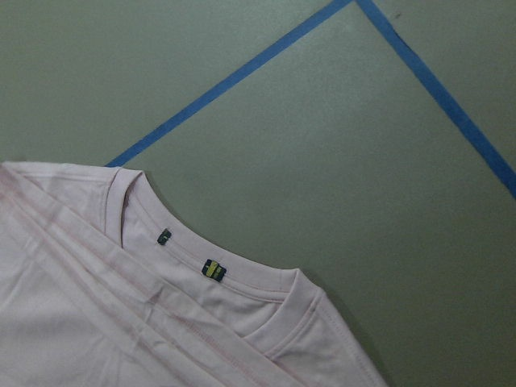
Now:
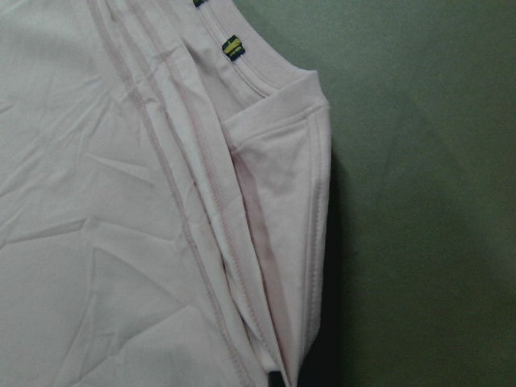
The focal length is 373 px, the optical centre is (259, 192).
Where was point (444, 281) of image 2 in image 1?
out of view
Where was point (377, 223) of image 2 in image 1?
out of view
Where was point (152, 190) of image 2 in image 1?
out of view
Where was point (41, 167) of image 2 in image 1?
out of view
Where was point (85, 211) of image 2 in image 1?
out of view
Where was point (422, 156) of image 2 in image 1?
out of view
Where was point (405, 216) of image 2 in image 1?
out of view
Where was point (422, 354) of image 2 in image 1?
out of view
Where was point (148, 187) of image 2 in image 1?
out of view
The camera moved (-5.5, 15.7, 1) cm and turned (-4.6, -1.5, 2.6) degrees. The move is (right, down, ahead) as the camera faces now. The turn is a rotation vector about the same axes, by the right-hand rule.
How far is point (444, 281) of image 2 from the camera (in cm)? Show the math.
Same point in image 1: out of view, so can't triangulate
Depth by eye: about 23.4 cm
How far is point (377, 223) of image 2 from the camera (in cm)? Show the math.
Same point in image 1: out of view, so can't triangulate
Depth by eye: about 25.0 cm
